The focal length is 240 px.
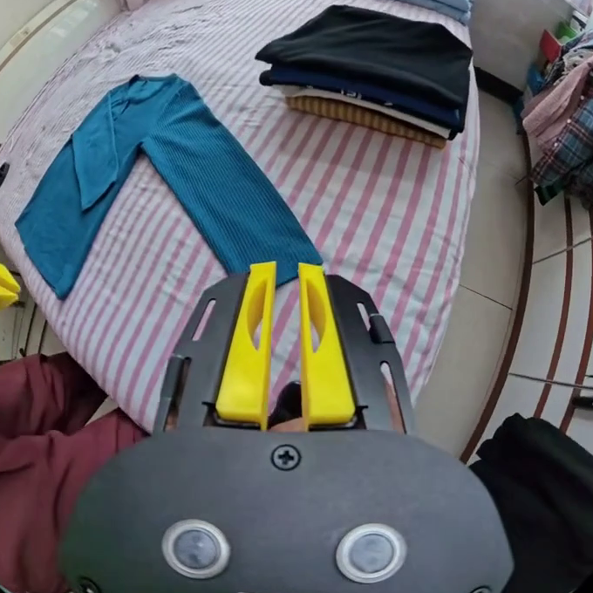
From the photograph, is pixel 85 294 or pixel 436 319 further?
pixel 85 294

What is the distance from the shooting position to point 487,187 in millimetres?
940

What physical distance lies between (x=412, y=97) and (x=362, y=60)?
103 millimetres

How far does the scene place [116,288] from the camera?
395 mm

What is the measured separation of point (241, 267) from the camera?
35.5cm

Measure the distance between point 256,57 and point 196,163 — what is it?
0.763 feet

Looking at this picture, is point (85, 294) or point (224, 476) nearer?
point (224, 476)

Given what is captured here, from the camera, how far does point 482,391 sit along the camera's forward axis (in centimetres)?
83.4

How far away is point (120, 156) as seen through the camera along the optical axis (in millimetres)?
447

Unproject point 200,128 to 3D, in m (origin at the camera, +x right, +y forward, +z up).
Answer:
(-0.210, 0.428, 0.361)

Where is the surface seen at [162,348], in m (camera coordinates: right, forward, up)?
(-0.217, 0.362, -0.089)

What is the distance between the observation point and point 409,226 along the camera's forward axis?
336mm

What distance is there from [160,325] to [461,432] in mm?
1163

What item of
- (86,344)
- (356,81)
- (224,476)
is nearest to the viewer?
(224,476)

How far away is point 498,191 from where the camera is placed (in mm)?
928

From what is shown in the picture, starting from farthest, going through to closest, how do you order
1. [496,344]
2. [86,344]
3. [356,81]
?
1. [496,344]
2. [86,344]
3. [356,81]

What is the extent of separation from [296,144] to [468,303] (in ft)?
3.09

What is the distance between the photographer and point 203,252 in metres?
0.38

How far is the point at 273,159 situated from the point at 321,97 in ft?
0.49

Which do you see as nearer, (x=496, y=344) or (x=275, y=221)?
(x=275, y=221)

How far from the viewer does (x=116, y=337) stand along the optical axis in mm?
372

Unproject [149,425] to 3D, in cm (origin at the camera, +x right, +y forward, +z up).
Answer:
(-25.2, 35.2, -23.1)

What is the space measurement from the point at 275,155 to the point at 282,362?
1.139 feet
